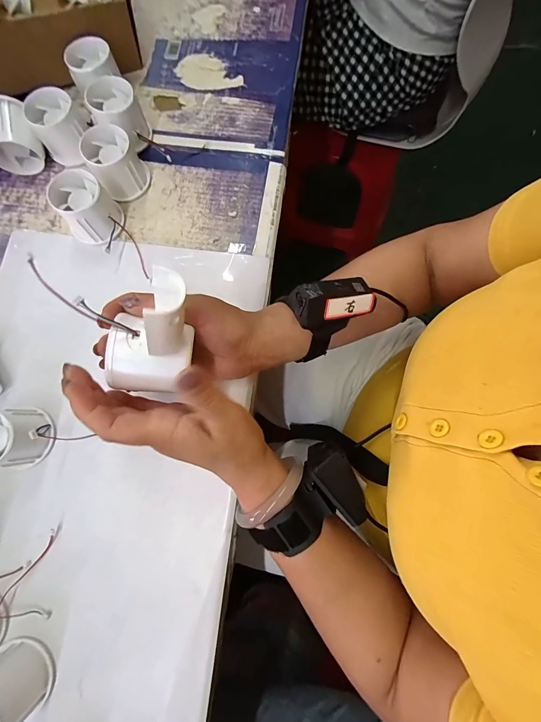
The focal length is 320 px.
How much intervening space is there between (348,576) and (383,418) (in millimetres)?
164

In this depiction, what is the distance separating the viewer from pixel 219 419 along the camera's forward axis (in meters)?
0.211

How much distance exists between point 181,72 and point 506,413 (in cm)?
52.0

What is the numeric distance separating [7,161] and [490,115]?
1694mm

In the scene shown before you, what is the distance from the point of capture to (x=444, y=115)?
0.670 m

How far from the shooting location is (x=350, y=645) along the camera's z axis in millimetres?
252

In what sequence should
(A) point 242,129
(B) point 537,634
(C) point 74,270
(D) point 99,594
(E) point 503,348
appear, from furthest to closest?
(A) point 242,129 > (C) point 74,270 > (D) point 99,594 > (E) point 503,348 > (B) point 537,634

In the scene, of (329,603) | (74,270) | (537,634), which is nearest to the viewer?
(537,634)

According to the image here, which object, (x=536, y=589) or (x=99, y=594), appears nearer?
(x=536, y=589)

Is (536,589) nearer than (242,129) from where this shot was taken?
Yes

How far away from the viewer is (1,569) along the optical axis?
28.9 cm

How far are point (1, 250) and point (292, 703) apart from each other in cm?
69.8

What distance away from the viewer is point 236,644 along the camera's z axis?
559 mm

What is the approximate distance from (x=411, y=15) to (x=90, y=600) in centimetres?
88.8

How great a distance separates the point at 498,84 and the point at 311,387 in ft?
5.462

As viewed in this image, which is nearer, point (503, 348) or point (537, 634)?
point (537, 634)

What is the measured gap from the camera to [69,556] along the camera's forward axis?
29.7 centimetres

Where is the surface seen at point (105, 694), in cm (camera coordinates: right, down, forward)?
(-13.9, 28.1, 27.4)

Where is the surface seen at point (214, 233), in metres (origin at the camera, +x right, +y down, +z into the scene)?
(-0.063, -0.143, 0.353)

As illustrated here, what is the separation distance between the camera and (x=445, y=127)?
2.181 ft

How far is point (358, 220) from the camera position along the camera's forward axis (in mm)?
972

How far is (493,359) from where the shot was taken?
0.667 feet

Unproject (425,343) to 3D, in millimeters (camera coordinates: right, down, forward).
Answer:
(121, -14, 252)
